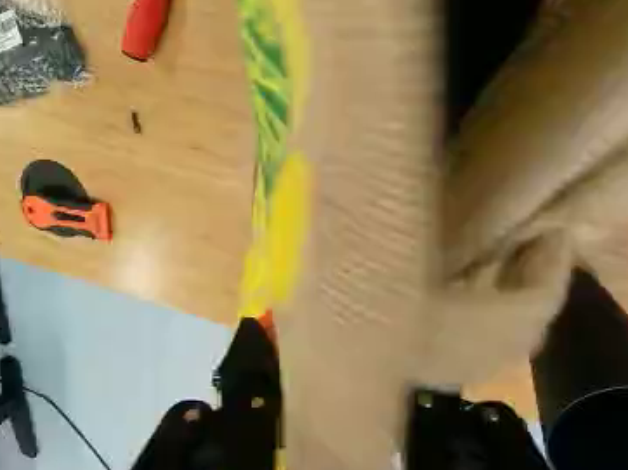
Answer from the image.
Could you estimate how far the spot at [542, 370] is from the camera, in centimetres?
About 26.8 centimetres
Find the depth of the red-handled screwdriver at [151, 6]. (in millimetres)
About 359 millimetres
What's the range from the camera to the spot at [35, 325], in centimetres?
About 165.8 centimetres
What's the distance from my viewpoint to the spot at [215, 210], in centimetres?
About 44.2 centimetres
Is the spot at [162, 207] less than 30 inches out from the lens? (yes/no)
Yes
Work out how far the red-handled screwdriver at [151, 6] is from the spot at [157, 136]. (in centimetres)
About 12.0 centimetres
